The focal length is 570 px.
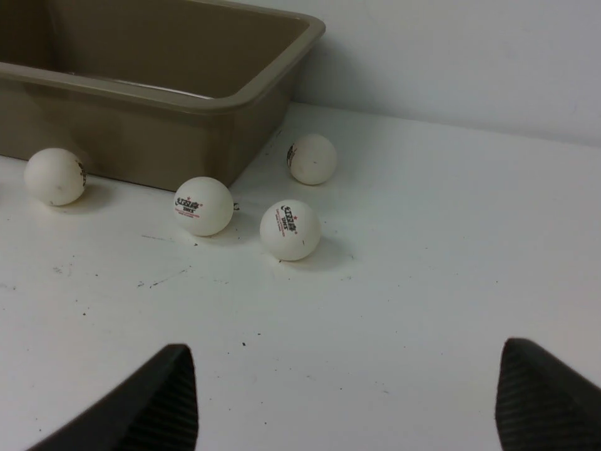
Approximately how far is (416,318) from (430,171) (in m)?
0.184

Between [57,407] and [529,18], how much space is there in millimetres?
482

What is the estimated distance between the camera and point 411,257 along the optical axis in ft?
1.283

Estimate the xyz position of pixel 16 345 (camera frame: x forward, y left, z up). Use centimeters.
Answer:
(31.6, 15.3, -6.5)

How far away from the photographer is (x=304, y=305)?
34.8cm

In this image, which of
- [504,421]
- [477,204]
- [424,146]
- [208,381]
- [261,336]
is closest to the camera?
[504,421]

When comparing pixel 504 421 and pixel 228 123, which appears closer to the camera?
pixel 504 421

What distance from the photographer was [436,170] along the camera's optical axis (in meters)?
0.493

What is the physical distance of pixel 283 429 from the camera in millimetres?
278

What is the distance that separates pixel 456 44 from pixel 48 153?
1.208 ft

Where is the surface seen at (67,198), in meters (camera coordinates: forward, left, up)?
(0.410, 0.163, 0.019)

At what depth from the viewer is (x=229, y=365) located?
30.9 centimetres

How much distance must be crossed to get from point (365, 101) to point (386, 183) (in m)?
0.150

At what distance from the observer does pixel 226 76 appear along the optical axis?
1.887 feet

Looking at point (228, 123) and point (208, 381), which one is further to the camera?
point (228, 123)

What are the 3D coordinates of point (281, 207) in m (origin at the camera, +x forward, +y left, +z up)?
(0.365, 0.012, 0.011)

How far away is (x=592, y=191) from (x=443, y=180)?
0.420 ft

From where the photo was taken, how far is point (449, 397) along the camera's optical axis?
0.975ft

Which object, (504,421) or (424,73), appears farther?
(424,73)

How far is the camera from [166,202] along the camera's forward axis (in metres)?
0.434

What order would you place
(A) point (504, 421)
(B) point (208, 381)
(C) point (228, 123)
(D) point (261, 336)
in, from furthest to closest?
(C) point (228, 123) → (D) point (261, 336) → (B) point (208, 381) → (A) point (504, 421)

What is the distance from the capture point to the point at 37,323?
329mm

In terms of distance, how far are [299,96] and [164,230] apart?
0.260m
